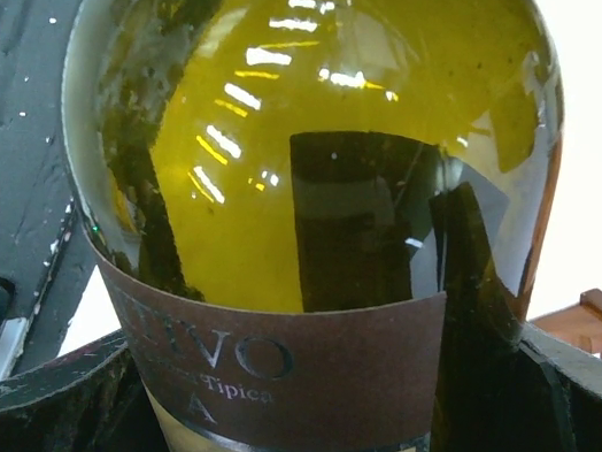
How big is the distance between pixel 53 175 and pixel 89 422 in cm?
22.3

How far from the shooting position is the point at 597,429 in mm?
64

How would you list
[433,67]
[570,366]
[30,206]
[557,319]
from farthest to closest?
[557,319], [30,206], [570,366], [433,67]

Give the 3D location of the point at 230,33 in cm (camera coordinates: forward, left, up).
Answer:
(5.9, 0.8, 2.2)

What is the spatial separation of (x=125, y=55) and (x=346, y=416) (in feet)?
0.18

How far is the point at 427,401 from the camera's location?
0.07m

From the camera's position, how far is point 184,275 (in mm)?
63

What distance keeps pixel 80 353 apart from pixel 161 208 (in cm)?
5.3

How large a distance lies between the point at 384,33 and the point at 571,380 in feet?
0.20

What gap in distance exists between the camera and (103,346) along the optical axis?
10.2cm

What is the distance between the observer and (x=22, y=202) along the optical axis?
27.5 centimetres

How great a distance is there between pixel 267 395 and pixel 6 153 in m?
0.25

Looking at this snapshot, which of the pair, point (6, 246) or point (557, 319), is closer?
point (6, 246)

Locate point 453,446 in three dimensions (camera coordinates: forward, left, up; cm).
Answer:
(8.2, -2.6, -3.8)

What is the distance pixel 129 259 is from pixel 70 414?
0.03 meters

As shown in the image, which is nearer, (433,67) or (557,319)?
(433,67)

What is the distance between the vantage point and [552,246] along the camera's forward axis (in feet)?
1.12

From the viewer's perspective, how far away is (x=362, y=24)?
0.06 m

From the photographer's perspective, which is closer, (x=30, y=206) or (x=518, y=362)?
(x=518, y=362)

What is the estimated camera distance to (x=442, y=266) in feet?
0.20

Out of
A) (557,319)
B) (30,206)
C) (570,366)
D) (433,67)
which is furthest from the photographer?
(557,319)

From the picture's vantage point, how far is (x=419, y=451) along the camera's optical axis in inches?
2.99

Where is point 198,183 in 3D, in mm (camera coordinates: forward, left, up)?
(59, 12, 5)
